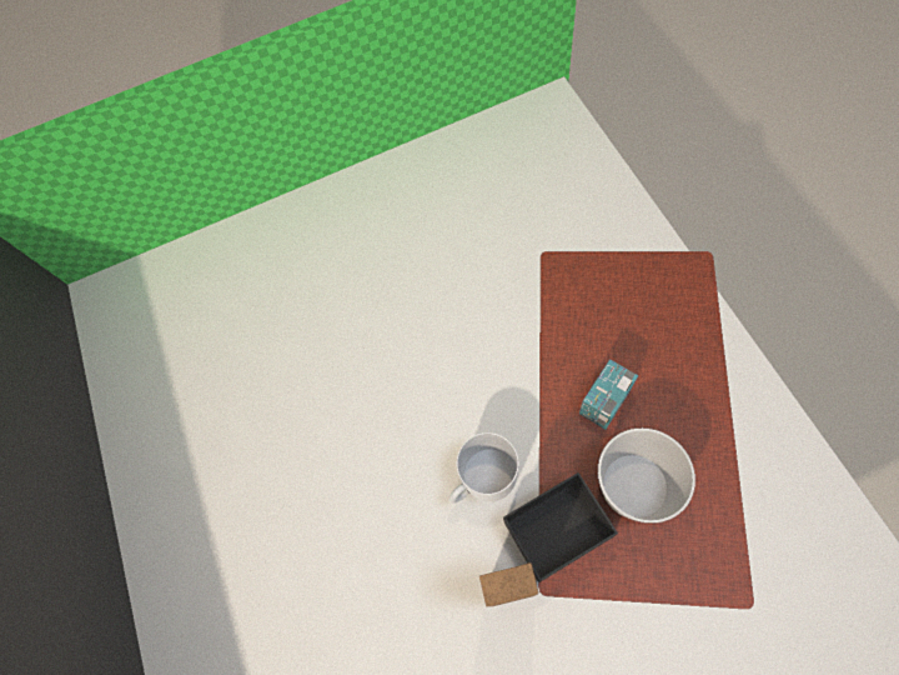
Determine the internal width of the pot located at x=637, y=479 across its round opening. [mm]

121

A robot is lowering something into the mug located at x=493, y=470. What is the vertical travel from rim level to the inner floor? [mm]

84

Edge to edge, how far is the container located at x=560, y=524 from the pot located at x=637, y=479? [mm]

12

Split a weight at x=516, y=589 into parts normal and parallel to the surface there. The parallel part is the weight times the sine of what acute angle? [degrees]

0

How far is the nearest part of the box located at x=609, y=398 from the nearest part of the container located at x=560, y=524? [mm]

93

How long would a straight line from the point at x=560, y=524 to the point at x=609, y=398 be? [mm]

198

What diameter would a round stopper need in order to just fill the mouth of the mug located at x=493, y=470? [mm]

84

